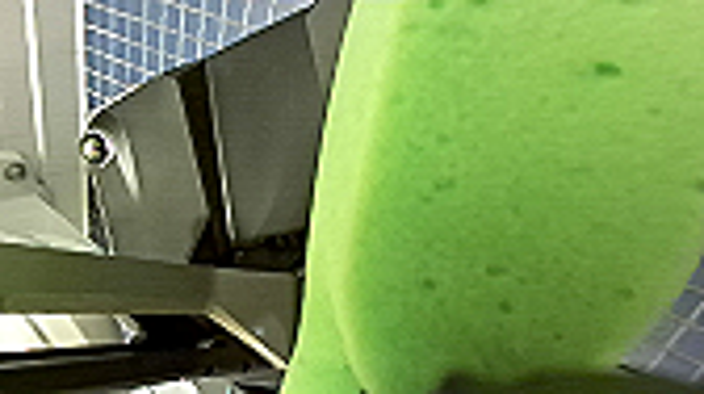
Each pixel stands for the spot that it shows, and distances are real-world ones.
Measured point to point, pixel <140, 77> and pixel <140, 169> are 46.2cm apart.
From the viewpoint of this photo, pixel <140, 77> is 85.6cm away.
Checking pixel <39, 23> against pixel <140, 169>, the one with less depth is pixel <140, 169>.
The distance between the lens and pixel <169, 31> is 77.5cm.
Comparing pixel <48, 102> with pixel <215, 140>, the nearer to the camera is pixel <215, 140>.
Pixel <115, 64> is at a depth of 87.4cm.
